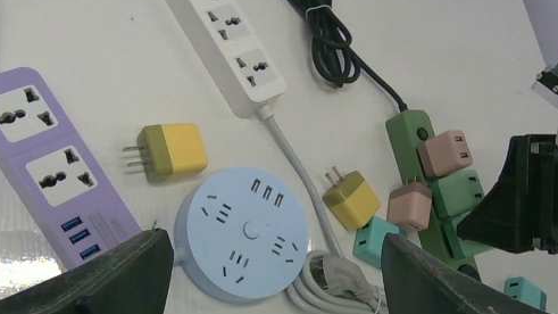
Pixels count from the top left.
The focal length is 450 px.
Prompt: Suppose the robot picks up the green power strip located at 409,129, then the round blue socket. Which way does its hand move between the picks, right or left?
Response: left

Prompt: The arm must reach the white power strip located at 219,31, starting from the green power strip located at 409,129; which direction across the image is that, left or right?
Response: left

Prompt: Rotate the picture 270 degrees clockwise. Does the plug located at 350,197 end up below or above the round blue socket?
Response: above

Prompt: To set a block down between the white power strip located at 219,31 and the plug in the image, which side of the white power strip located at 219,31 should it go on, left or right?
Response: right

